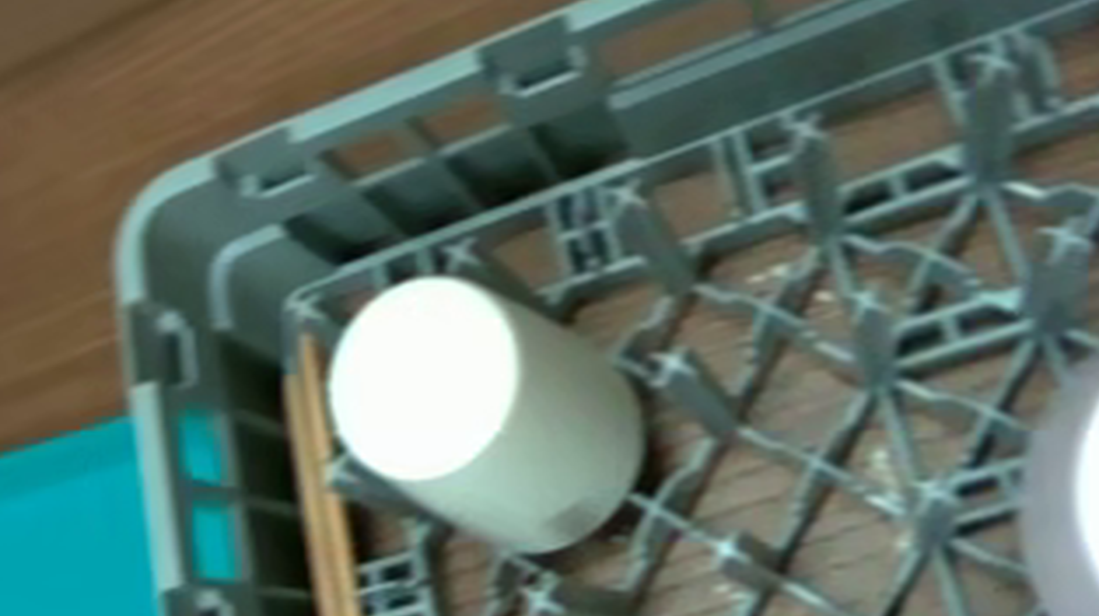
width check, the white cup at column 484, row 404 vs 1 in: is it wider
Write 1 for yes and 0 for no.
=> 1
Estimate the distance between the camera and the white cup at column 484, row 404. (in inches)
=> ~11.8 in
